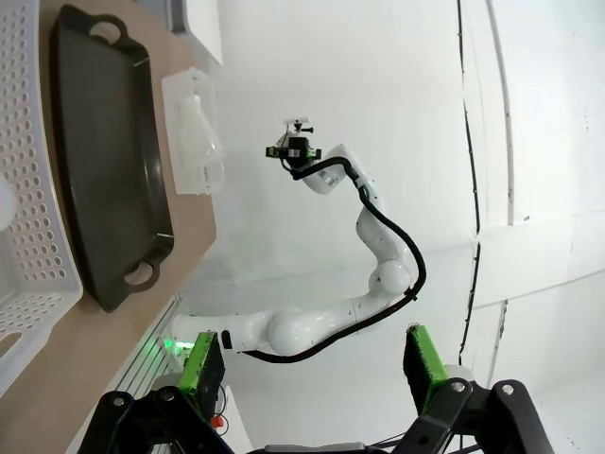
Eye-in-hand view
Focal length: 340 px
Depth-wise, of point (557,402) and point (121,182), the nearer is point (121,182).
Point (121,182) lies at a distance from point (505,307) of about 2.06 m.
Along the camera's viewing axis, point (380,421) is 2.00 m out.
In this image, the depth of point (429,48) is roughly 1.39 m.
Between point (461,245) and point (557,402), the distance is 1.90 m.
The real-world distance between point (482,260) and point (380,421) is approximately 1.23 m.
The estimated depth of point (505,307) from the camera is 1.79 m.
